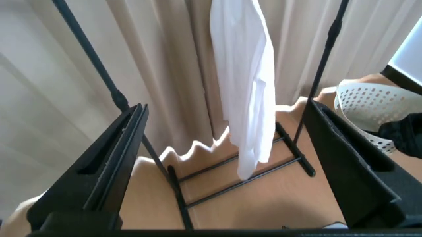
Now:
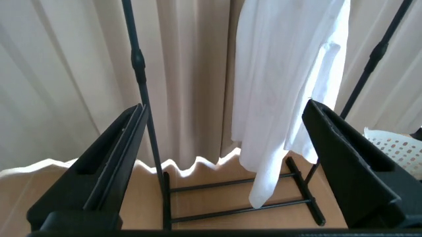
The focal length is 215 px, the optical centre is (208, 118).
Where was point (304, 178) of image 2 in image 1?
[292, 139]
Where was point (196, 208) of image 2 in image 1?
[204, 190]
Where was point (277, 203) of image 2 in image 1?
[273, 166]
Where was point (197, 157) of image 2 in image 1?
[193, 141]
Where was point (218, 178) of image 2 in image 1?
[217, 157]
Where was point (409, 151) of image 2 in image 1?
[377, 95]
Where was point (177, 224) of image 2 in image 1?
[192, 208]
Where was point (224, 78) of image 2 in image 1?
[200, 74]
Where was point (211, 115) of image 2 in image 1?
[197, 107]
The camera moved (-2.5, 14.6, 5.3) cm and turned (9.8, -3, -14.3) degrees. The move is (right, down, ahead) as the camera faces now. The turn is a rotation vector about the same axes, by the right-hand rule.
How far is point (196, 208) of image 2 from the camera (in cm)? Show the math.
Match in image 1: (204, 190)
Lens distortion: small
Without the rotation = (204, 190) rotated by (-9.8, 3, 14.3) degrees = (192, 231)
Disparity in y = 231 − 208 = 23 px
Pixels from centre = 231 − 118 = 113 px
Depth = (focal length × move down − pixels from centre × move ahead) ÷ disparity = (215 × 14.6 − 113 × 5.3) ÷ 23 = (3139 − 598.9) ÷ 23 = 2540.1 ÷ 23 = 110.4 cm
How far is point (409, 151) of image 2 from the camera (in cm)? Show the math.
Match in image 1: (377, 95)
Lens distortion: small
Without the rotation = (377, 95) rotated by (-9.8, 3, 14.3) degrees = (394, 178)
Disparity in y = 178 − 151 = 27 px
Pixels from centre = 178 − 118 = 60 px
Depth = (focal length × move down − pixels from centre × move ahead) ÷ disparity = (215 × 14.6 − 60 × 5.3) ÷ 27 = (3139 − 318) ÷ 27 = 2821 ÷ 27 = 104.5 cm
